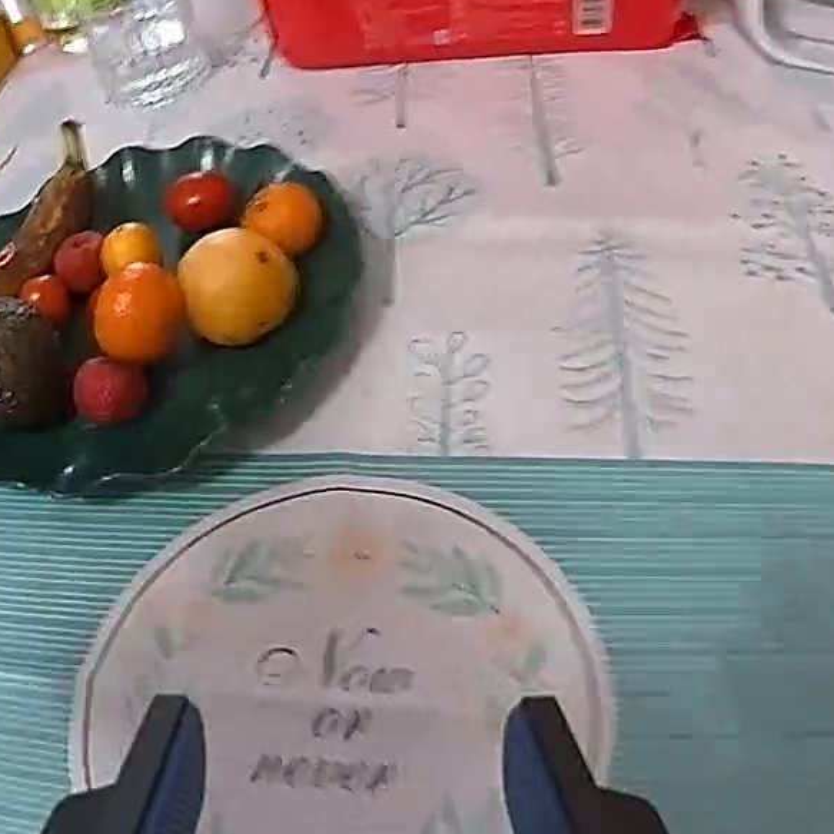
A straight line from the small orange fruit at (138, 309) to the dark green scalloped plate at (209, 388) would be 5.1 cm long.
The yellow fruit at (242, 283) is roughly 5.2 cm across.
